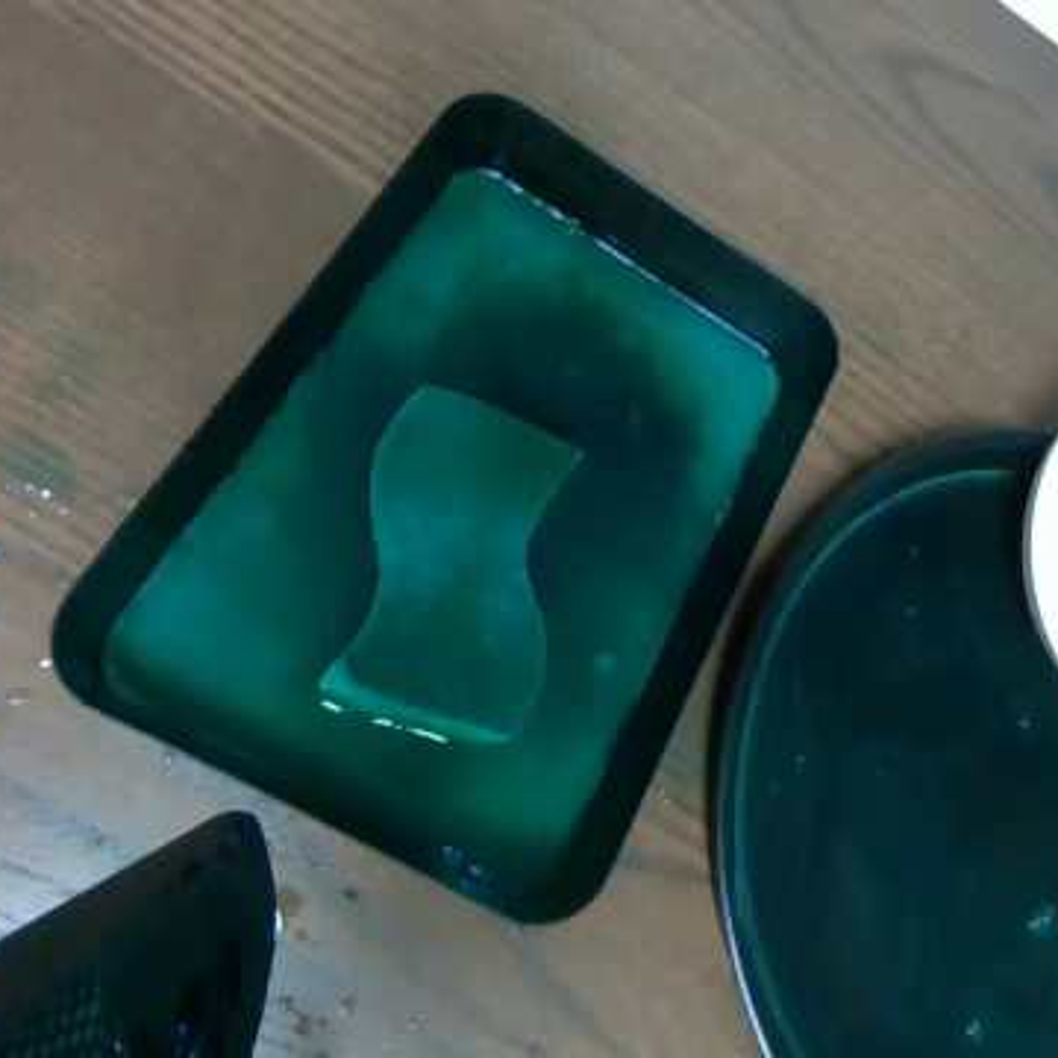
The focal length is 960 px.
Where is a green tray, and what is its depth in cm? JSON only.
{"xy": [401, 601], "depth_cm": 34.3}
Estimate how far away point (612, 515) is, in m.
0.386
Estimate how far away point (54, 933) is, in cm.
6.7
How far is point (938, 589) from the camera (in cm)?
43.2
